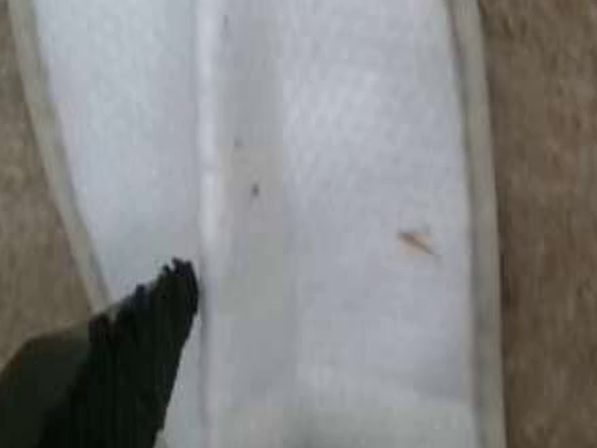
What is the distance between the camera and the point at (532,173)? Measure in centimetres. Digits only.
15.9

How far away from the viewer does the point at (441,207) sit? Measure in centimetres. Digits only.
15.0

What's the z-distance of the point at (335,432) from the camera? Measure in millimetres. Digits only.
158

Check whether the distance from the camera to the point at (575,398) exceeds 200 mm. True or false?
False.

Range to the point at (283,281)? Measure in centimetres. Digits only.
14.1

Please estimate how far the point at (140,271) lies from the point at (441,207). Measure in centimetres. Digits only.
7.5

